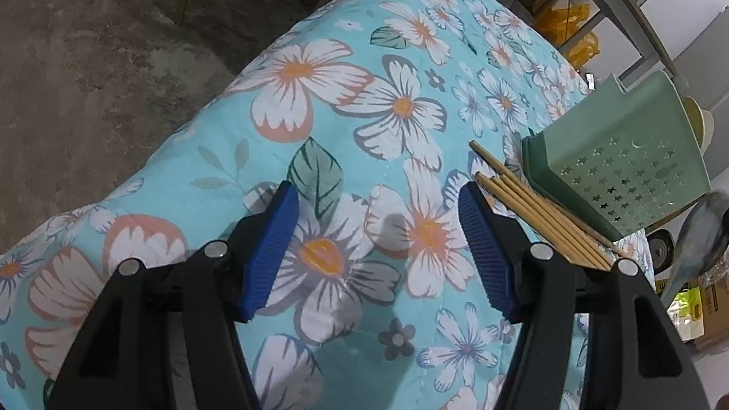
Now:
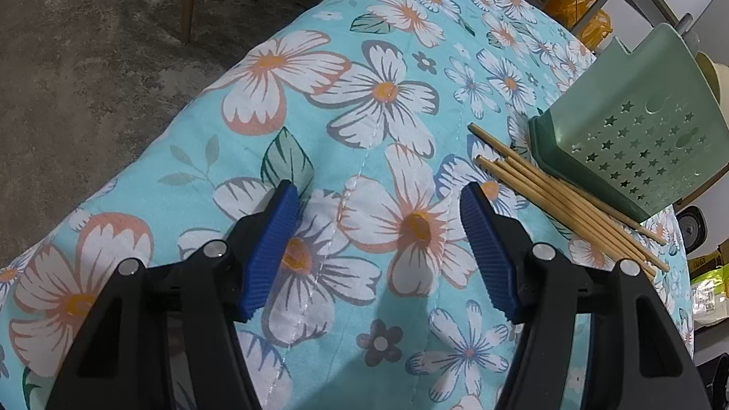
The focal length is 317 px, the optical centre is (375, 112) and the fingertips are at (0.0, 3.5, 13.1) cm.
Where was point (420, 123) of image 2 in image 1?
[431, 139]
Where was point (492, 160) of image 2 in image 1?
[489, 177]
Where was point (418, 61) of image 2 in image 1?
[430, 78]
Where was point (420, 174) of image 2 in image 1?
[431, 186]
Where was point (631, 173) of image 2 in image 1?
[611, 197]
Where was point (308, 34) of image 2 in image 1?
[331, 44]
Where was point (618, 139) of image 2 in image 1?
[604, 166]
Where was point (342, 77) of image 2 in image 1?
[366, 89]
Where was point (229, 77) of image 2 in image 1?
[255, 80]
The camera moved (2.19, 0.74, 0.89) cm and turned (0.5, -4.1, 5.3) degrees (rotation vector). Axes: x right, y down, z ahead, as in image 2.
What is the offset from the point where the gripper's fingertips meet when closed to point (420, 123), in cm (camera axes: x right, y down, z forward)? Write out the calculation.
Match in image 1: (431, 139)
Lens distortion: small
With the camera's turn undone = (431, 139) rotated by (-0.5, 4.1, -5.3) degrees = (457, 136)
Parallax in x = 457 - 420 = 37 px
Pixels from centre = 457 - 375 = 82 px
Depth = (focal length * move right - pixels from centre * move ahead) / parallax = (317 * 2.19 - 82 * 0.89) / 37 = (694.23 - 72.98) / 37 = 621.25 / 37 = 16.8 cm
Right of the camera = (x - centre x) * depth / focal length = (420 - 375) * 16.8 / 317 = 2.4 cm
Down from the camera = (y - centre y) * depth / focal length = (123 - 112) * 16.8 / 317 = 0.6 cm
From the fingertips = (right, down, depth) - fingertips = (2.4, 0.6, 16.8) - (0.0, 3.5, 13.1) = (2.4, -2.9, 3.7) cm
Would the fingertips close on that exact spot? no
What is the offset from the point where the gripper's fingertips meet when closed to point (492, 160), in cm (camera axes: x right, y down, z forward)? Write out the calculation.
Match in image 1: (489, 177)
Lens distortion: small
With the camera's turn undone = (489, 177) rotated by (-0.5, 4.1, -5.3) degrees = (521, 170)
Parallax in x = 521 - 492 = 29 px
Pixels from centre = 521 - 375 = 146 px
Depth = (focal length * move right - pixels from centre * move ahead) / parallax = (317 * 2.19 - 146 * 0.89) / 29 = (694.23 - 129.94) / 29 = 564.29 / 29 = 19.5 cm
Right of the camera ~ 7.6 cm
Down from the camera ~ 3.1 cm
From the fingertips = (right, down, depth) - fingertips = (7.6, 3.1, 19.5) - (0.0, 3.5, 13.1) = (7.6, -0.4, 6.4) cm
Would the fingertips close on that exact spot? no
